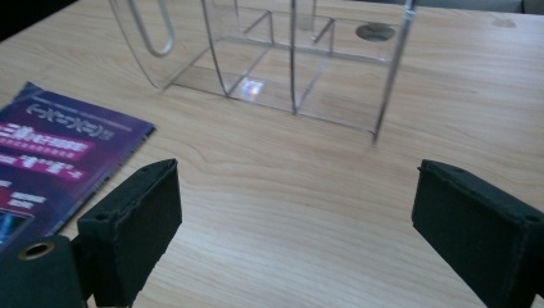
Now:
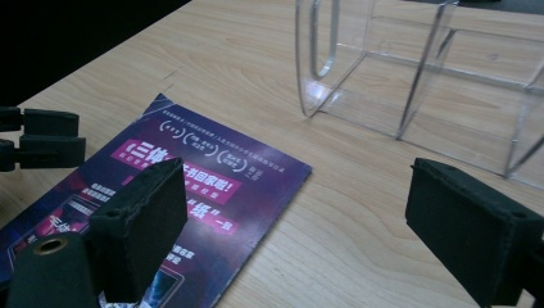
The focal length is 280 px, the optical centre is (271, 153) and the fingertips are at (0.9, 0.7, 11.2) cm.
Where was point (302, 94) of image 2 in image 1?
[143, 68]
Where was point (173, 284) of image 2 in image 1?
[24, 222]
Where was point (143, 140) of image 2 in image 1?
[9, 122]
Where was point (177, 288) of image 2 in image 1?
[28, 224]
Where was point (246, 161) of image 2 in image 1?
[102, 126]
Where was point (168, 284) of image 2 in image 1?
[19, 223]
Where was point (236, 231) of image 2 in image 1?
[84, 178]
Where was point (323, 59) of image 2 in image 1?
[163, 41]
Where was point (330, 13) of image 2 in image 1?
[157, 3]
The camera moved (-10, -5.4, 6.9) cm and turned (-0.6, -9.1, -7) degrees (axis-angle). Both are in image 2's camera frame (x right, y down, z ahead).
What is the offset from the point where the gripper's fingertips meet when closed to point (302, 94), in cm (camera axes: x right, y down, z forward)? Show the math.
In image 1: (143, 68)
Lens distortion: small
With the camera's turn undone = (143, 68) rotated by (0.6, 9.1, 7) degrees = (204, 58)
Shift in x = 204 − 302 = -98 px
Pixels from centre = 204 − 271 = -67 px
Depth = (focal length × move right − pixels from centre × move ahead) ÷ shift = (280 × (-10) − (-67) × 6.9) ÷ (-98) = (-2800 − (-462.3)) ÷ (-98) = -2337.7 ÷ (-98) = 23.9 cm
Right of the camera = (x − centre x) × depth ÷ focal length = (302 − 271) × 23.9 ÷ 280 = 2.6 cm
Down from the camera = (y − centre y) × depth ÷ focal length = (94 − 153) × 23.9 ÷ 280 = -5.0 cm
Offset = (right, down, depth) − fingertips = (2.6, -5.0, 23.9) − (0.9, 0.7, 11.2) = (1.7, -5.7, 12.7) cm
Would closing now pinch that exact spot? no
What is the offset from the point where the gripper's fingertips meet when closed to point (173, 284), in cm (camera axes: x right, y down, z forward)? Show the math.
In image 1: (24, 222)
Lens distortion: small
With the camera's turn undone = (24, 222) rotated by (0.6, 9.1, 7) degrees = (89, 187)
Shift in y = 187 − 284 = -97 px
Pixels from centre = 187 − 153 = 34 px
Depth = (focal length × move down − pixels from centre × move ahead) ÷ shift = (280 × (-5.4) − 34 × 6.9) ÷ (-97) = (-1512 − 234.6) ÷ (-97) = -1746.6 ÷ (-97) = 18.0 cm
Right of the camera = (x − centre x) × depth ÷ focal length = (173 − 271) × 18.0 ÷ 280 = -6.3 cm
Down from the camera = (y − centre y) × depth ÷ focal length = (284 − 153) × 18.0 ÷ 280 = 8.4 cm
Offset = (right, down, depth) − fingertips = (-6.3, 8.4, 18.0) − (0.9, 0.7, 11.2) = (-7.2, 7.7, 6.8) cm
Would closing now pinch that exact spot? no
